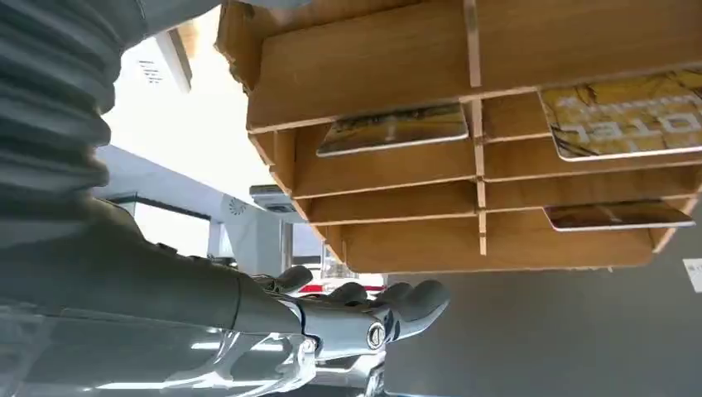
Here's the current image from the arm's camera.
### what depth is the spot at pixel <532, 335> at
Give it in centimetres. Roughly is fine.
32 cm

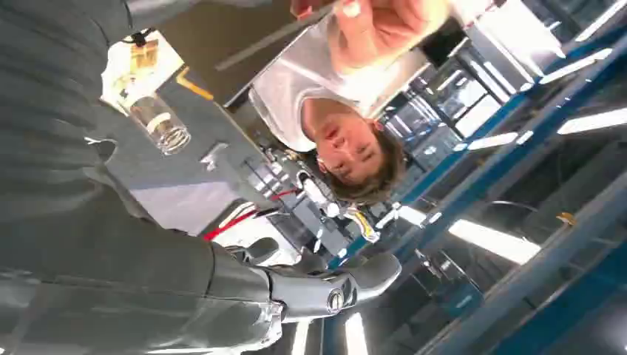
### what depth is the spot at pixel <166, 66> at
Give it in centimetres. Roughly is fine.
64 cm

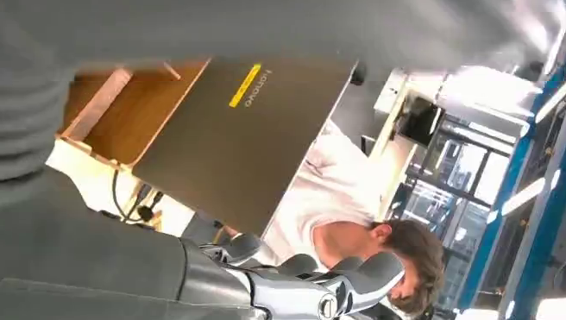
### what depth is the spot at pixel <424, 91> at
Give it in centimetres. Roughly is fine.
311 cm

